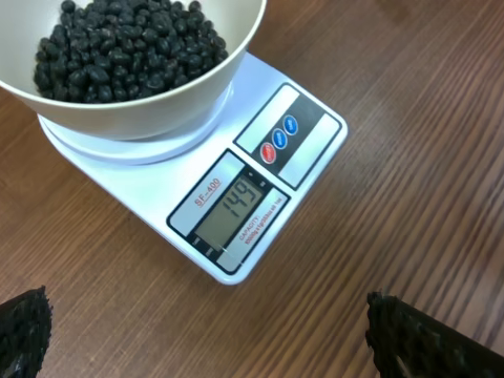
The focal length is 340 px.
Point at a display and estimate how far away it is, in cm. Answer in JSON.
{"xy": [230, 211], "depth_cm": 22.5}
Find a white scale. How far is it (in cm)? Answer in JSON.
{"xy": [213, 180], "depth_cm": 23.0}
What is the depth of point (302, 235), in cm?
24.1
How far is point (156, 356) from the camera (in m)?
0.211
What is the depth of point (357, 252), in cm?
23.9
